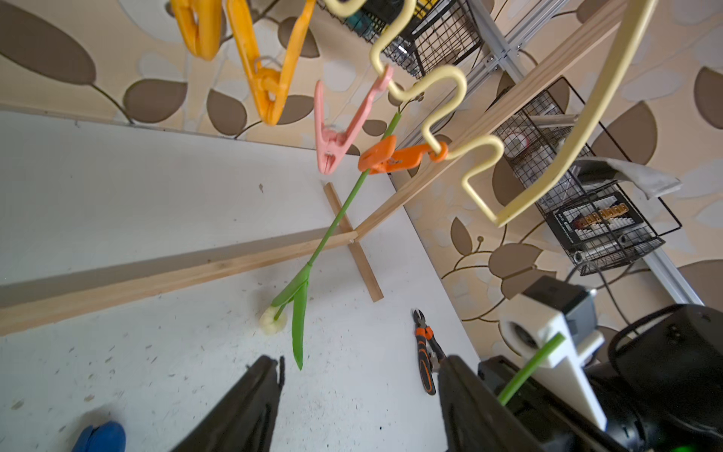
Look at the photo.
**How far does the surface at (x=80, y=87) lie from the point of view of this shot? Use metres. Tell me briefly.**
The estimated depth of the surface at (x=80, y=87) from the camera is 0.344 m.

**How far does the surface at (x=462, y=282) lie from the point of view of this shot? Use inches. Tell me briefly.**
The surface at (x=462, y=282) sits 30.5 in from the camera.

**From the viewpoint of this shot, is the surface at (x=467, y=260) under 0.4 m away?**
no

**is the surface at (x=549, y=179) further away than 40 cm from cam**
no

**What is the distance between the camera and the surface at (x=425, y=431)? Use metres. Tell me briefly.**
Along the camera's viewing axis, the surface at (x=425, y=431) is 0.467 m out.

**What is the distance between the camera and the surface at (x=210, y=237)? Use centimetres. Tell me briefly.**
The camera is separated from the surface at (x=210, y=237) by 39.0 cm.

